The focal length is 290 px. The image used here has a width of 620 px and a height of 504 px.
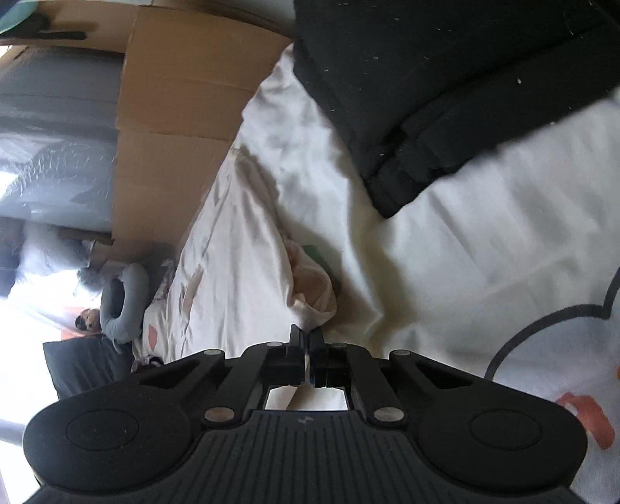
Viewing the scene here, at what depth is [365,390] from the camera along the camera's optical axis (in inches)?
2.74

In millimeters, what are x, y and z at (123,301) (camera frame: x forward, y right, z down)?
(852, -629, 134)

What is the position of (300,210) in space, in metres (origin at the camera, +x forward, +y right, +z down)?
(0.223, -0.004, -0.040)

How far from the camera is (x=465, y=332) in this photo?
4.13 inches

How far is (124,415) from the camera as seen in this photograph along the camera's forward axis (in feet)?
0.165

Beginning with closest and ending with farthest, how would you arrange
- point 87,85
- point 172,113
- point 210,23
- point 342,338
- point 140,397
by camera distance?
1. point 140,397
2. point 342,338
3. point 210,23
4. point 172,113
5. point 87,85

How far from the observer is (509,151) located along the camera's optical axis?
0.304 ft

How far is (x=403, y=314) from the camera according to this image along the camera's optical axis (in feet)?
0.442

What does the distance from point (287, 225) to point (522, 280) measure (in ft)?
0.603

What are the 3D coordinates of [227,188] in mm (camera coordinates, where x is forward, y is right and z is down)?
(400, -114, -107)

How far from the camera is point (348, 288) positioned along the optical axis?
16.1 centimetres

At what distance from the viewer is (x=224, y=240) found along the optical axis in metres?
0.373

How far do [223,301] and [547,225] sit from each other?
1.105 ft

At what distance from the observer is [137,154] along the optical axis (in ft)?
1.558

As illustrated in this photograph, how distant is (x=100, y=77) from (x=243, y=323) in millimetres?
746

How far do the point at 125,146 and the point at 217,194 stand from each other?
235mm

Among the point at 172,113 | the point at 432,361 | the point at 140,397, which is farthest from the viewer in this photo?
the point at 172,113

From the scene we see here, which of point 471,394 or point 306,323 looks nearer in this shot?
point 471,394

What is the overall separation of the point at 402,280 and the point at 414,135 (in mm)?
71

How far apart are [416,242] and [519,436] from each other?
0.342 ft

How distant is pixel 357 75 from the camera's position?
0.140 metres

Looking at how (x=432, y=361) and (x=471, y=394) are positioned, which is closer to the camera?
(x=471, y=394)

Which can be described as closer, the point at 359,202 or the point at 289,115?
the point at 359,202
